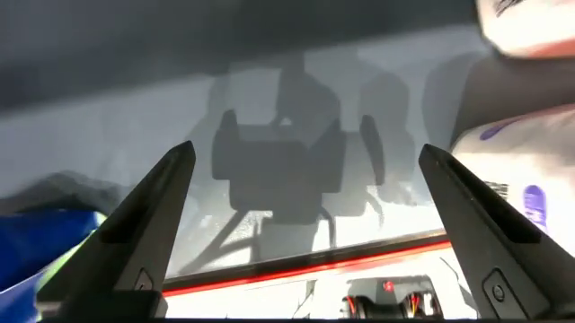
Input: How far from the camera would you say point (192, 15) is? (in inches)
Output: 8.3 inches
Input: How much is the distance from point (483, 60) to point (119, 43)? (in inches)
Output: 9.9 inches
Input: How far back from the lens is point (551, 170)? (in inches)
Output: 4.8 inches
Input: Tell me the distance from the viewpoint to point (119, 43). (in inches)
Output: 8.3 inches
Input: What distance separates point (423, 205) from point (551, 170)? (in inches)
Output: 3.3 inches
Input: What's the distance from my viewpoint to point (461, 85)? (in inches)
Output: 7.8 inches
